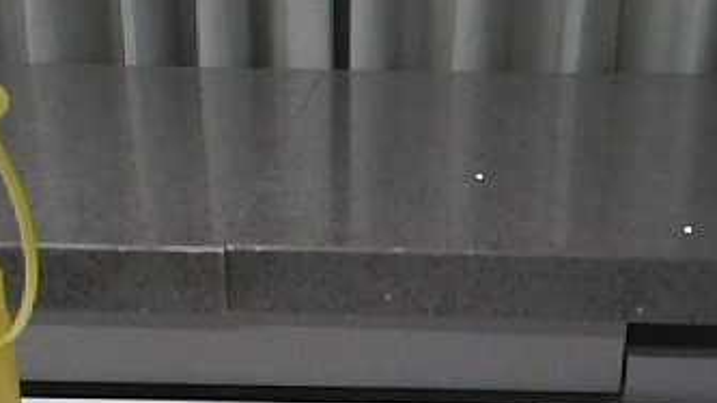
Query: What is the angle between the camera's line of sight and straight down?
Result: 74 deg
